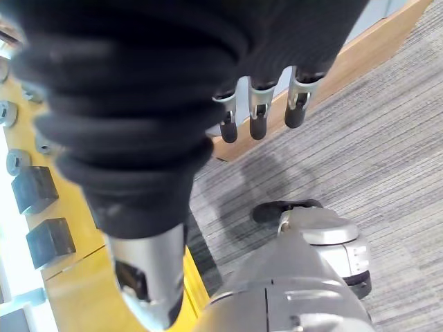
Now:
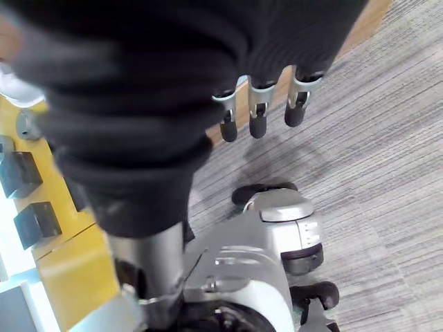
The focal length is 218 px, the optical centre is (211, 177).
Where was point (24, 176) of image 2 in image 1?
[40, 190]
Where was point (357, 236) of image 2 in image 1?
[388, 258]
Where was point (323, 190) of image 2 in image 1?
[350, 208]
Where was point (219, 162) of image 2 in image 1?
[238, 178]
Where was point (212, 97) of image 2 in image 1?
on the gripper
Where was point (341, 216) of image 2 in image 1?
[370, 235]
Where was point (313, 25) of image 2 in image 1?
on the gripper
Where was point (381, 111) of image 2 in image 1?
[406, 129]
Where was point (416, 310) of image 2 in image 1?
out of view
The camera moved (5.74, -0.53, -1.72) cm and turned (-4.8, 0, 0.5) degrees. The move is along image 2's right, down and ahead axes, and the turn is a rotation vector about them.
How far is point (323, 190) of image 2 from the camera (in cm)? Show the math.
In image 1: (350, 208)
Lens distortion: small
With the camera's turn undone = (350, 208) rotated by (4.8, 0, -0.5) degrees = (349, 188)
Shift in x = 349 - 323 = 26 px
Pixels from centre = 349 - 211 = 138 px
Depth = (focal length · move right - pixels from centre · move ahead) / shift = (218 · 5.74 - 138 · (-1.72)) / 26 = (1251.32 - (-237.36)) / 26 = 1488.68 / 26 = 57.3 cm
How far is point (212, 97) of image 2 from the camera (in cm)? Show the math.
In image 1: it moves with the camera, so can't triangulate
Depth ≈ 6.9 cm
